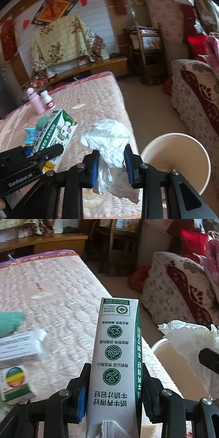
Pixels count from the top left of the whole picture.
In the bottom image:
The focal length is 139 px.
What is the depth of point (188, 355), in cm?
14.0
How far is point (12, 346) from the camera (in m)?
0.17
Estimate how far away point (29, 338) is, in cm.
18.5
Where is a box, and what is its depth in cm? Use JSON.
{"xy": [9, 352], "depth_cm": 16.1}
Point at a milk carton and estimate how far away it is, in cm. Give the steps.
Location: (117, 366)
Endpoints: (90, 370), (142, 371)
Span in the image = sqrt((142 - 90)**2 + (371 - 370)**2) = 52 px
Real span ~ 3.4 cm
Distance from the camera = focal length * real span / span in the image = 139 * 3.4 / 52 = 9.1 cm
